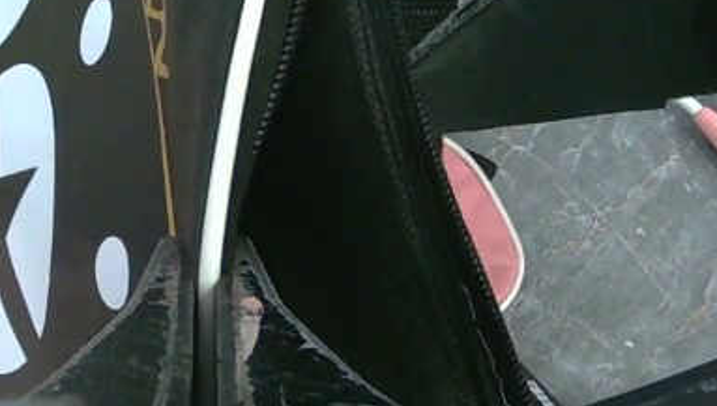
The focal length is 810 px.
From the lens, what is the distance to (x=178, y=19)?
0.152 meters

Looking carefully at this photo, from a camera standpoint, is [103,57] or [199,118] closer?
[199,118]

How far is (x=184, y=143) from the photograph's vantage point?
0.479ft

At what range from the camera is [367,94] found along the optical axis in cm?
15.0

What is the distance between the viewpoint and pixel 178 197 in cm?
14.7

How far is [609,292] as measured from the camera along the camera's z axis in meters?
0.417

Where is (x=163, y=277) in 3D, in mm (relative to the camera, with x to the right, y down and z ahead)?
(-29, 11, 118)

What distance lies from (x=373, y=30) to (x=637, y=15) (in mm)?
59

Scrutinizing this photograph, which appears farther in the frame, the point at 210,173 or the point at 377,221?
the point at 377,221

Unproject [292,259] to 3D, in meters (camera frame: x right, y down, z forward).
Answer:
(-0.014, 0.011, 0.167)

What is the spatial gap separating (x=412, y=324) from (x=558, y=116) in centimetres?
6.1

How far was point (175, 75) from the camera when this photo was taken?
0.152m

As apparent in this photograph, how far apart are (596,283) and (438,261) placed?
10.94 inches

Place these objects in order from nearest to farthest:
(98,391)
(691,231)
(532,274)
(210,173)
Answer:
(98,391)
(210,173)
(532,274)
(691,231)

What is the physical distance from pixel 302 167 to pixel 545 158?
0.289 meters

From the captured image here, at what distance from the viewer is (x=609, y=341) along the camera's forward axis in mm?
409

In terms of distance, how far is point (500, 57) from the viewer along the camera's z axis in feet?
0.579

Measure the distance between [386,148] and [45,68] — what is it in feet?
0.382

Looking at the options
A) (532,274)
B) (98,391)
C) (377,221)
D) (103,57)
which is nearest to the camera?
(98,391)

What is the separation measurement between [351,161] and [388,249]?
1.9cm

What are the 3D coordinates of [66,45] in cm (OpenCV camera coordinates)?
(-7.9, -4.2, 20.7)

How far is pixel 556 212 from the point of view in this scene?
42.3cm

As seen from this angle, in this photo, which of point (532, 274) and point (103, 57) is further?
point (532, 274)
